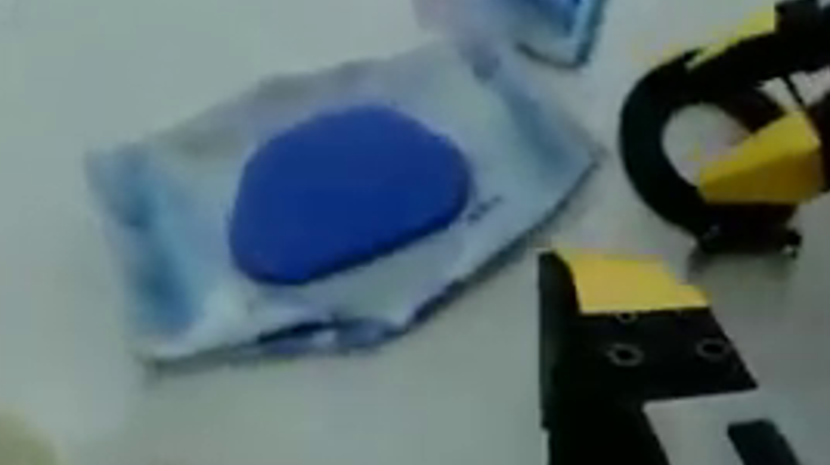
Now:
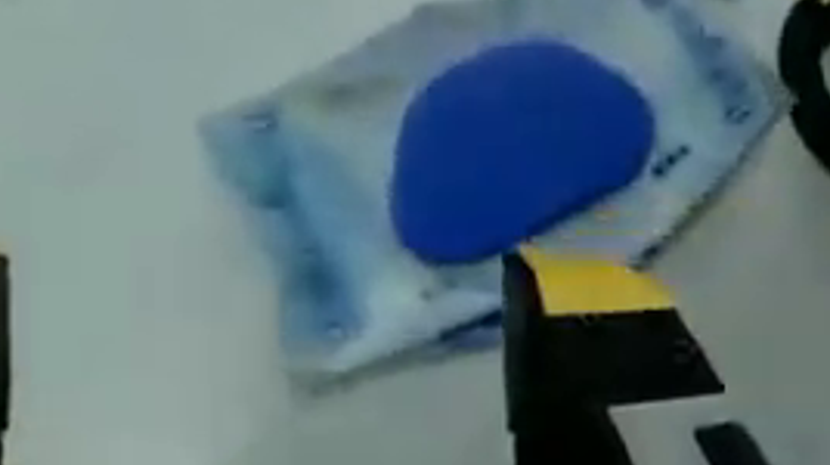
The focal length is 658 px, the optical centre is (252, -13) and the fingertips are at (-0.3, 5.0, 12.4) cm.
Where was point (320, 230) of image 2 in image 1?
[169, 249]
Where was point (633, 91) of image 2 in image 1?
[453, 149]
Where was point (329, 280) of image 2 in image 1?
[172, 288]
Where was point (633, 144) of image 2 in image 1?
[450, 193]
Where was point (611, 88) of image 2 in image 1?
[432, 146]
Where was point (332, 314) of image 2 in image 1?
[171, 314]
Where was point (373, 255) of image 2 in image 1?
[209, 271]
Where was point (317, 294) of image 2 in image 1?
[160, 297]
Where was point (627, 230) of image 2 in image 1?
[438, 267]
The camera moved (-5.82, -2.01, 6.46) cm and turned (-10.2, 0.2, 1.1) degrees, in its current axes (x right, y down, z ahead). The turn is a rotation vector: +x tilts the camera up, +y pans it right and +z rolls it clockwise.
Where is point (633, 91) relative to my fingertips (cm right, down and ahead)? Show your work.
In image 1: (453, 149)
Lens distortion: too large to triangulate
Depth ≈ 22.2 cm
Right of the camera ≈ 14.8 cm
Down from the camera ≈ 4.0 cm
From the fingertips = (right, down, depth) − fingertips = (14.8, 4.0, 22.2) − (-0.3, 5.0, 12.4) = (15.1, -1.0, 9.8) cm
Is that point where the fingertips would close? no
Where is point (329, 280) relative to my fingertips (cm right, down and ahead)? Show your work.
In image 1: (172, 288)
Lens distortion: too large to triangulate
Depth ≈ 20.1 cm
Right of the camera ≈ 2.6 cm
Down from the camera ≈ 9.7 cm
From the fingertips = (right, down, depth) − fingertips = (2.6, 9.7, 20.1) − (-0.3, 5.0, 12.4) = (2.9, 4.7, 7.7) cm
Is that point where the fingertips would close? no
